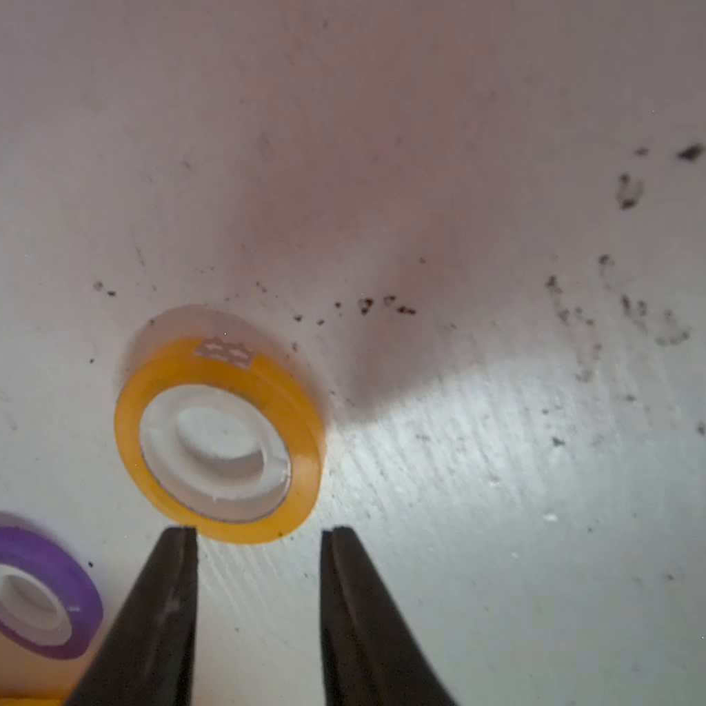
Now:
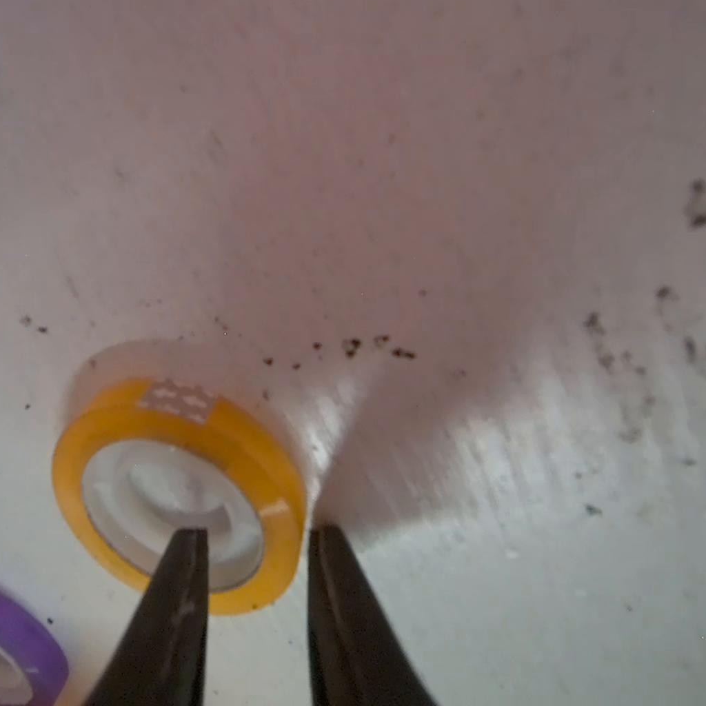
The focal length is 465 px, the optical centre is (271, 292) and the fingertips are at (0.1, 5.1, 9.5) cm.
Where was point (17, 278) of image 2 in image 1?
[94, 250]
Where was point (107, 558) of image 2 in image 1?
[155, 494]
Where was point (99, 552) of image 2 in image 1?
[149, 489]
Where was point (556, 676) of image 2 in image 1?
[532, 596]
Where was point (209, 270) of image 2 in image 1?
[253, 243]
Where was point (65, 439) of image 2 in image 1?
[127, 387]
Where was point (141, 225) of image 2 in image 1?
[201, 206]
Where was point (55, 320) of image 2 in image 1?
[123, 285]
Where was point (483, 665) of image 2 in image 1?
[471, 589]
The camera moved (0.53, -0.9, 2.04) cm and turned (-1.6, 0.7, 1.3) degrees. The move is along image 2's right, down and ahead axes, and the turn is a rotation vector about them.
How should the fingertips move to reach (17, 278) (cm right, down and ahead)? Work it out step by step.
Match in image 1: (94, 250)
Lens distortion: small
Without the rotation = (94, 250) rotated by (1.6, -0.7, -1.3) degrees = (86, 241)
Parallax in x = 86 − 17 = 69 px
Pixels from centre = 86 − 271 = -185 px
Depth = (focal length × move right − pixels from centre × move ahead) / parallax = (465 × 0.53 − (-185) × 2.04) / 69 = (246.45 − (-377.4)) / 69 = 623.85 / 69 = 9.0 cm
Right of the camera = (x − centre x) × depth / focal length = (17 − 271) × 9.0 / 465 = -4.9 cm
Down from the camera = (y − centre y) × depth / focal length = (278 − 292) × 9.0 / 465 = -0.3 cm
Offset = (right, down, depth) − fingertips = (-4.9, -0.3, 9.0) − (0.1, 5.1, 9.5) = (-5.0, -5.4, -0.5) cm
Would closing now pinch that exact spot? no
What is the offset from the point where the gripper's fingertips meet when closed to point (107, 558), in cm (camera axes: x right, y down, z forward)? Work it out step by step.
Match in image 1: (155, 494)
Lens distortion: small
Without the rotation = (155, 494) rotated by (1.6, -0.7, -1.3) degrees = (155, 482)
Parallax in y = 482 − 558 = -76 px
Pixels from centre = 482 − 292 = 190 px
Depth = (focal length × move down − pixels from centre × move ahead) / parallax = (465 × (-0.9) − 190 × 2.04) / (-76) = (-418.5 − 387.6) / (-76) = -806.1 / (-76) = 10.6 cm
Right of the camera ≈ -3.7 cm
Down from the camera ≈ 5.7 cm
Offset = (right, down, depth) − fingertips = (-3.7, 5.7, 10.6) − (0.1, 5.1, 9.5) = (-3.8, 0.6, 1.1) cm
Would closing now pinch that exact spot? maybe
